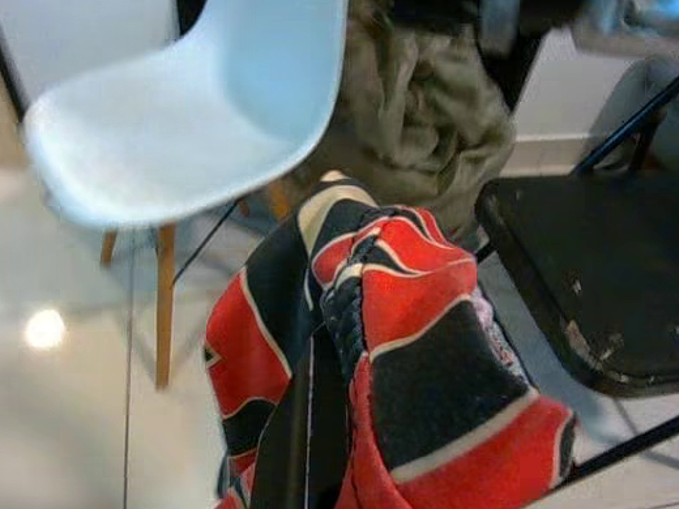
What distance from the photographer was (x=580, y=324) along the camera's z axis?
0.680 meters

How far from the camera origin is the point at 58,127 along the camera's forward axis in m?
0.758

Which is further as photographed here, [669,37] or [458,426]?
[669,37]

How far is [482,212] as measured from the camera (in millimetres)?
854

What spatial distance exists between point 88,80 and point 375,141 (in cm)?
47.5

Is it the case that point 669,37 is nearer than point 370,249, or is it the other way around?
point 370,249

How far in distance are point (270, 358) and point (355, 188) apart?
0.045 meters

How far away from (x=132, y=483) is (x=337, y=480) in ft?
2.862

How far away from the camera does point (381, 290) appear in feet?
0.253

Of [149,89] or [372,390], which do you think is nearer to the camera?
[372,390]

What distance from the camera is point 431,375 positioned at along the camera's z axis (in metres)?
0.065

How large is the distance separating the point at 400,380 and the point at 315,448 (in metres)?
0.014

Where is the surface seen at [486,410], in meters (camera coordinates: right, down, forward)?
(0.017, 0.018, 0.061)

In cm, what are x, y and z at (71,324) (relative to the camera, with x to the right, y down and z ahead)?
(-51.6, 13.4, 99.2)

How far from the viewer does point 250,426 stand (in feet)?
0.425

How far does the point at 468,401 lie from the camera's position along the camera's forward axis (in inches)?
2.44

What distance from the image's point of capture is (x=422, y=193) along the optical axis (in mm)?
944
